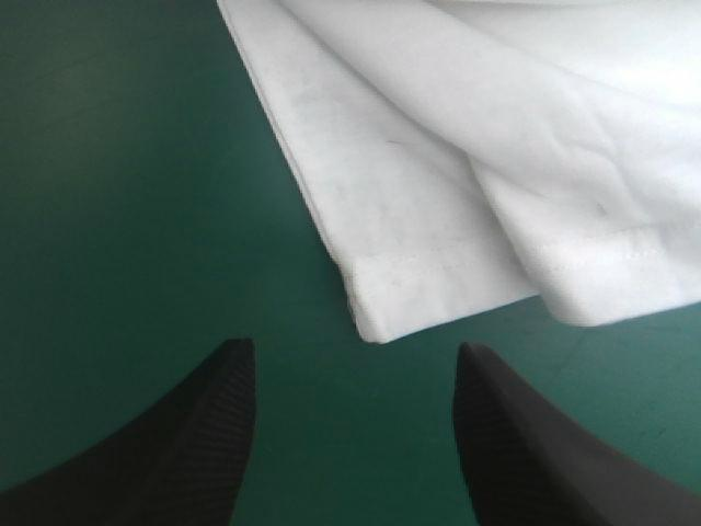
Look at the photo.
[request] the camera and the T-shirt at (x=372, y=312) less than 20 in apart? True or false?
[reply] true
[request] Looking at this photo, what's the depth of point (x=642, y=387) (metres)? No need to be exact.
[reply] Somewhere near 0.18 m.
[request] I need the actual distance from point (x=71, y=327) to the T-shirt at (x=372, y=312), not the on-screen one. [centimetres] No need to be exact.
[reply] Looks like 10 cm.
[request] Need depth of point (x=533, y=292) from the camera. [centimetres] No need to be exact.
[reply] Looks like 17 cm.
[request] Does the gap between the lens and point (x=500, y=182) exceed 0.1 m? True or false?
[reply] true
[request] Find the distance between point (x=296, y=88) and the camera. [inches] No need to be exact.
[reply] Point (x=296, y=88) sits about 7 in away.
